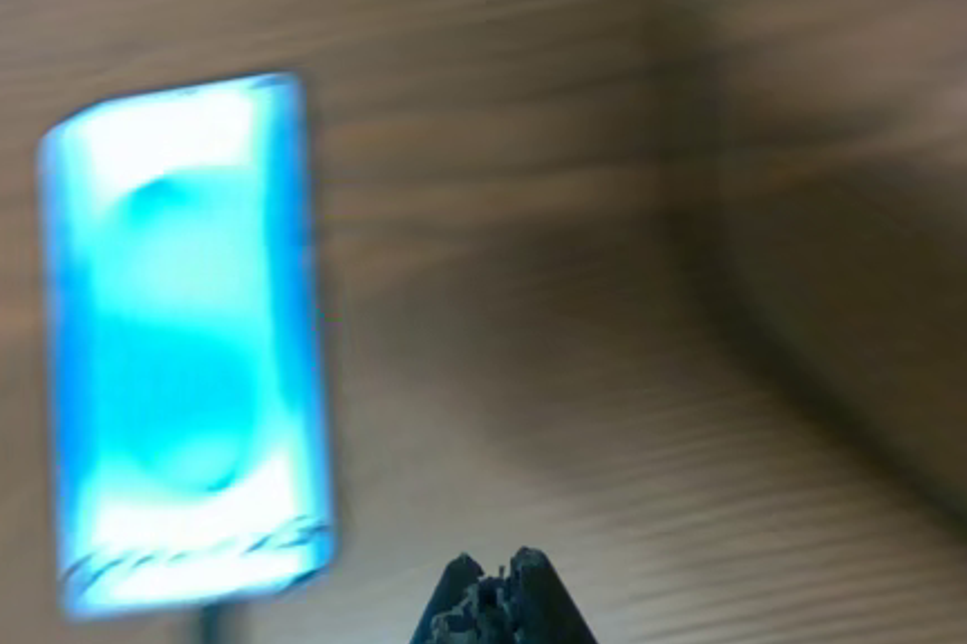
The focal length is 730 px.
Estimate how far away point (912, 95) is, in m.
0.222
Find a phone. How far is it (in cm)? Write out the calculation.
Location: (184, 349)
Edge pixels: (165, 90), (199, 603)
Size in the image = √((199 - 165)² + (603 - 90)²) = 514 px
Real size ≈ 16.5 cm
Distance = focal length · real size / size in the image = 730 · 16.5 / 514 = 23.4 cm
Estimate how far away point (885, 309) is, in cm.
21.2
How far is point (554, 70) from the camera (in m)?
0.233
